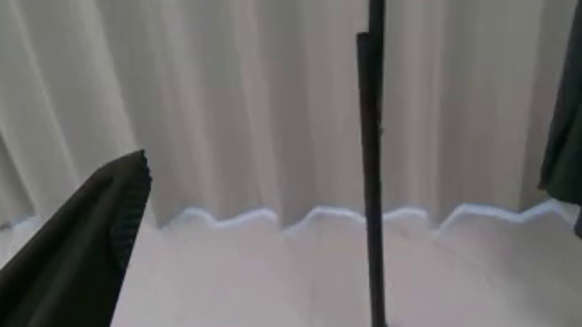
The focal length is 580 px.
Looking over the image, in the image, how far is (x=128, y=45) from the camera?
4.664ft

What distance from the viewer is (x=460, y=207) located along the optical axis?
1603mm

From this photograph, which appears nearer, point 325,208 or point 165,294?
point 165,294

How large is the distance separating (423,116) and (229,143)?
516 mm

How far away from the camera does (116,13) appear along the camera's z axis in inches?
54.30

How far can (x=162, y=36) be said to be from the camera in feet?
4.69

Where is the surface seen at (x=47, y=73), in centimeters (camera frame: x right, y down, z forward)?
(-59.1, -21.7, 144.2)

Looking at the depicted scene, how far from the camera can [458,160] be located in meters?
1.53

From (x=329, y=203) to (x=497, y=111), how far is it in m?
0.53

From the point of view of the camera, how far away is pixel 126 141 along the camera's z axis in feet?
5.03

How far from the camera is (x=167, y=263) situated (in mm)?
1515

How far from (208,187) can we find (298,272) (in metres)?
0.37

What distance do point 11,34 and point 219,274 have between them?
2.504 feet

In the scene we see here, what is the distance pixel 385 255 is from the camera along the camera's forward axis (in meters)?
1.48

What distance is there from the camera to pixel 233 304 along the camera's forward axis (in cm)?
137.3

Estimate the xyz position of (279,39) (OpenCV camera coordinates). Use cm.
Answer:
(-2.4, -29.6, 140.7)

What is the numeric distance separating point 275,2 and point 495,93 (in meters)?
0.59

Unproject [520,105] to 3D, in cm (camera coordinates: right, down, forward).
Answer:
(57.7, -14.3, 141.1)

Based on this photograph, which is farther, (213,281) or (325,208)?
(325,208)

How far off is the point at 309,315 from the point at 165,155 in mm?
598
